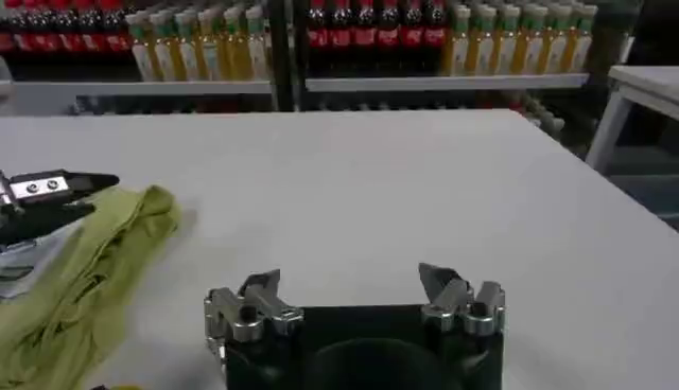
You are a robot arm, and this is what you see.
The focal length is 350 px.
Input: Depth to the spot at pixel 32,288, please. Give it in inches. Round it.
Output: about 12 in
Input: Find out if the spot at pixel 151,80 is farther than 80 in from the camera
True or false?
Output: false
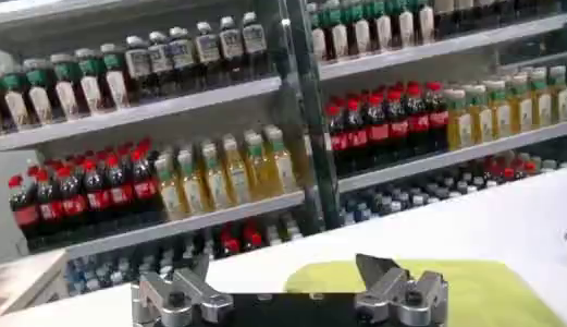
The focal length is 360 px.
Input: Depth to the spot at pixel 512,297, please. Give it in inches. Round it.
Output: about 15 in
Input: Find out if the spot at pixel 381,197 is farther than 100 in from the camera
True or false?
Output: false
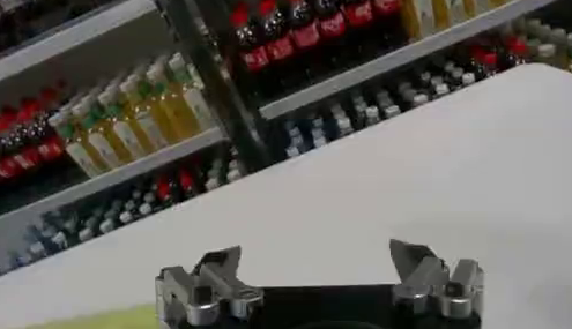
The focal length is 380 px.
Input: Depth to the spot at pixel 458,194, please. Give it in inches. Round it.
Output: about 14 in
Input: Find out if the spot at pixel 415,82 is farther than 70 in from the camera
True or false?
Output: false
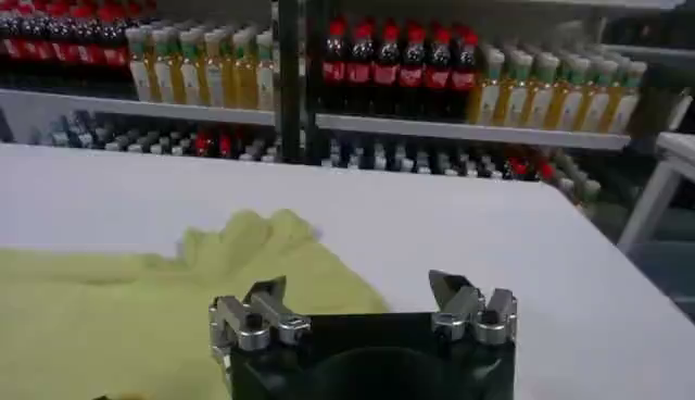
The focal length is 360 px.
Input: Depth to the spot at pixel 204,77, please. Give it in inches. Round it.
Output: about 40 in
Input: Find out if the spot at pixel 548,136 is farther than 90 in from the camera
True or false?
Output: false
